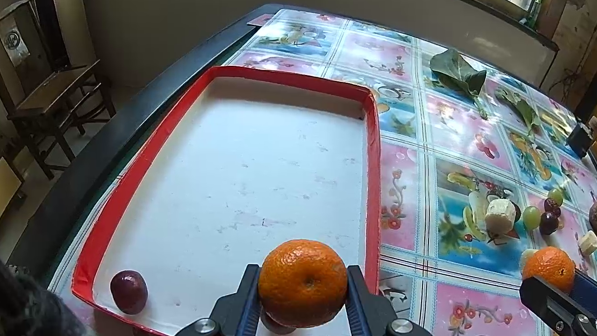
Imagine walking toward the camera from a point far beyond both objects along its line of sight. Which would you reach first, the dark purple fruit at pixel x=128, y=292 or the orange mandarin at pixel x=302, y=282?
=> The dark purple fruit.
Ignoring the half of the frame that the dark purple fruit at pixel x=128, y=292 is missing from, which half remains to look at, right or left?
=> Left.
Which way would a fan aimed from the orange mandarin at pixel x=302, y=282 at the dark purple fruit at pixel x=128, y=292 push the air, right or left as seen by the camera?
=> Left.
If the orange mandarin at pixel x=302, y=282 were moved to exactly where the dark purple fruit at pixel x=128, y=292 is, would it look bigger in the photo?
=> No.
